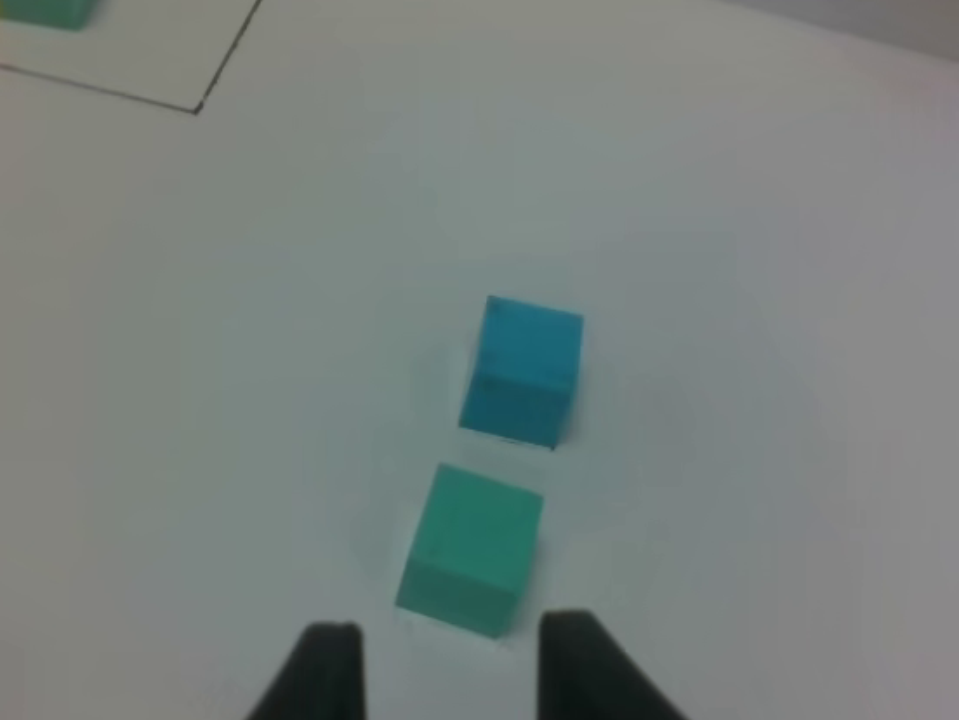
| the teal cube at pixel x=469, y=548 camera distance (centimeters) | 36 |
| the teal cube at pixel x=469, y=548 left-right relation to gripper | right |
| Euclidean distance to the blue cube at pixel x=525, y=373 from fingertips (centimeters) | 29 |
